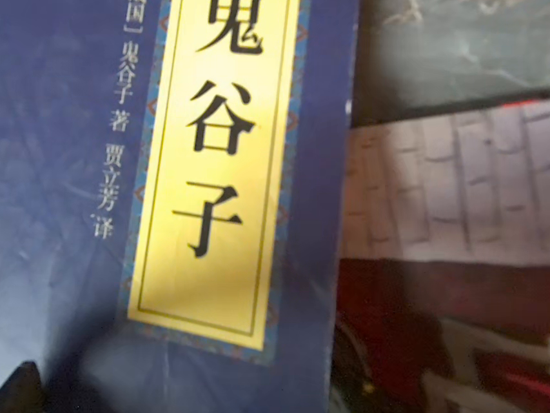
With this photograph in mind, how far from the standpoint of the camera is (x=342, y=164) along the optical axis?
0.324ft

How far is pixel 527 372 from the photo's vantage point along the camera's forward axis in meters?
0.100

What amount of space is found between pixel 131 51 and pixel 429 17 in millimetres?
70

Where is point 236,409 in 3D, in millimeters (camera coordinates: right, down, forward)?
(-9, 38, 96)

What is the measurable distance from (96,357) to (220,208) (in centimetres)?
4.2

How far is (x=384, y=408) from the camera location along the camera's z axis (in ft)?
0.366

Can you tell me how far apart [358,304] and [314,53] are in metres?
0.055

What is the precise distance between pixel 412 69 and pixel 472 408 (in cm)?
6.7

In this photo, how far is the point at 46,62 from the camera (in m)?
0.094

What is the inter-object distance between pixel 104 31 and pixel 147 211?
0.139ft

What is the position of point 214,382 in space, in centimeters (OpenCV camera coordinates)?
(-1.4, 3.4, 9.6)

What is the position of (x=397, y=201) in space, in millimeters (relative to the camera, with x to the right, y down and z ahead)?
(26, -2, 108)

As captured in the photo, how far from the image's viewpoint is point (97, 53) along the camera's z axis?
9.6 centimetres

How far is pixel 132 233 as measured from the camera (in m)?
0.097

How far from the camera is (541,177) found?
0.317 feet

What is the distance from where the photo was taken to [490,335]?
4.02 inches

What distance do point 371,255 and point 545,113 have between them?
0.043 metres

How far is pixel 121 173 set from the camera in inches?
3.83
